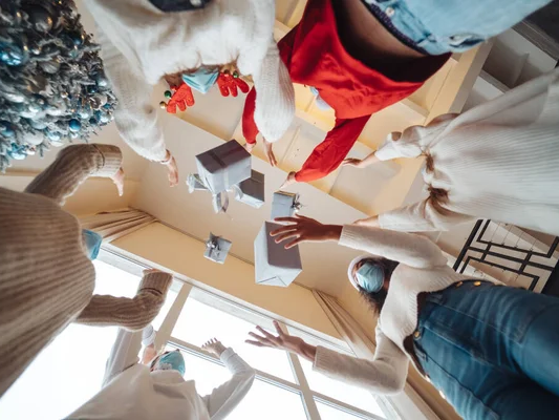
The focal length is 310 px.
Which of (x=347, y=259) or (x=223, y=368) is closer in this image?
(x=223, y=368)

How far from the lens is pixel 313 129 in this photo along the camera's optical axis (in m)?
2.38

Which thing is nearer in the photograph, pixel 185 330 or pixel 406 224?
pixel 406 224

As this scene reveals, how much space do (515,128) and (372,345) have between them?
1.71m

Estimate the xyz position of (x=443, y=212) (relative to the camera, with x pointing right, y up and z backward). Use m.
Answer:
(0.60, -0.01, -1.16)

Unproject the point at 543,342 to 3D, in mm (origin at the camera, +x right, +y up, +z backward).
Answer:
(605, -305, -737)

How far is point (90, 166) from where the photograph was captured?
76 cm

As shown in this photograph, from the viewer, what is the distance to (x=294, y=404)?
1.73 meters

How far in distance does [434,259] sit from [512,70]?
1.98 m

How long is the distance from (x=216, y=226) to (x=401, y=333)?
1.82 metres

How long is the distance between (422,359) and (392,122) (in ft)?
5.88

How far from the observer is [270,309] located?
219 centimetres

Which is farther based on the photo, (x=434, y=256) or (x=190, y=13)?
(x=434, y=256)

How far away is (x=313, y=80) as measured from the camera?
1.08m

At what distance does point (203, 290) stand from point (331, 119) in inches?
61.0

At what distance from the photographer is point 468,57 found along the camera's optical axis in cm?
211

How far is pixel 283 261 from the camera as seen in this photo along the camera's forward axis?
4.91 ft

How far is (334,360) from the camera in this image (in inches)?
46.8

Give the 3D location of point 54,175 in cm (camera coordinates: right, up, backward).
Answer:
(-51, 8, -67)

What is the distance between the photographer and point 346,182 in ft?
8.39

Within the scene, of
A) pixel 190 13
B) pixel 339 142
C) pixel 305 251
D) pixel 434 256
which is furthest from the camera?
pixel 305 251

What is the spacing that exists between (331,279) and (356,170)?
1.04 meters

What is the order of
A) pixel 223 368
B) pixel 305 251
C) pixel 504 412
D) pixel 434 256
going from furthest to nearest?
pixel 305 251, pixel 223 368, pixel 434 256, pixel 504 412
